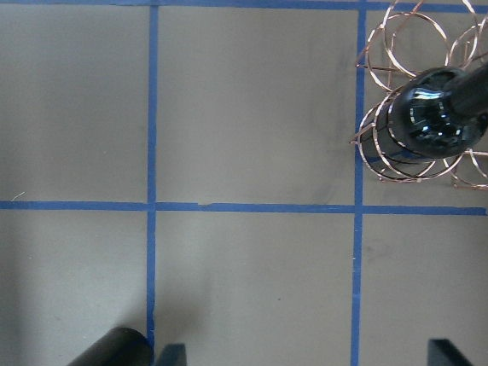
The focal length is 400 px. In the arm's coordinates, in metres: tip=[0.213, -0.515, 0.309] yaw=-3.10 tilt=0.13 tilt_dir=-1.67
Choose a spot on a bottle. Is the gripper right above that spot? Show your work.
Bottle: pixel (437, 117)
Going straight down, the gripper lands at: (281, 258)
Gap right in the image ≈ 0.112 m
Gap up in the image ≈ 0.121 m
Image right, in the arm's axes = (cos(yaw), sin(yaw)) = (cos(-3.10), sin(-3.10)) = (-0.999, -0.042)
Image up, in the arm's axes = (-sin(yaw), cos(yaw)) = (0.042, -0.999)
Move = gap right × image right + gap up × image up = 0.112 × (-0.999, -0.042) + 0.121 × (0.042, -0.999) = (-0.107, -0.126) m
Goal = tip + move = (0.213, -0.515) + (-0.107, -0.126) = (0.106, -0.641) m
Distance to move = √((-0.107)² + (-0.126)²) = 0.165 m
Lined up (within 0.02 m)? 0.165 ≥ 0.02, so no
